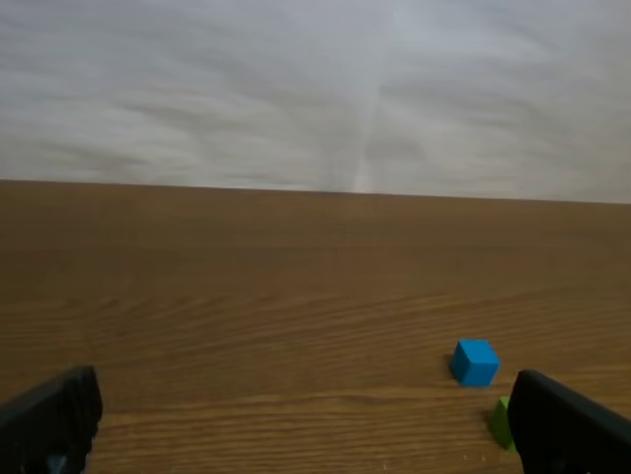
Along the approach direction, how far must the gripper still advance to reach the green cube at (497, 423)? 15.6 centimeters
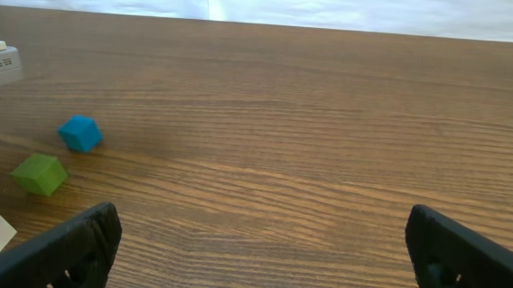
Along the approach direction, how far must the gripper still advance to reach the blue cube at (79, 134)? 18.8 centimeters
